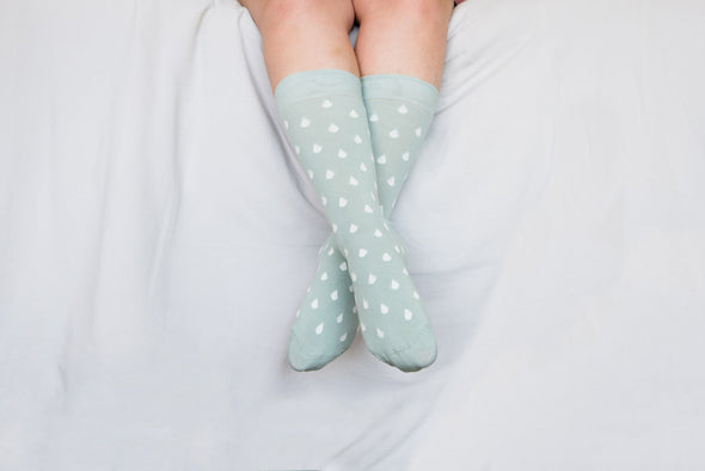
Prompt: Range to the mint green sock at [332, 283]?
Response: Approximately 124cm.

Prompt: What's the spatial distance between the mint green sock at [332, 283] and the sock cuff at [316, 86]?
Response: Just about 24cm.

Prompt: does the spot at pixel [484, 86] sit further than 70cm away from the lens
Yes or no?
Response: yes

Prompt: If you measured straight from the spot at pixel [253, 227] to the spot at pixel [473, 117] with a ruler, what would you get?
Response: roughly 33cm

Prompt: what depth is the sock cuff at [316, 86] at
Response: Looks like 124cm.

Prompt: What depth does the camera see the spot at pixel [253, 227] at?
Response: Maybe 132cm.

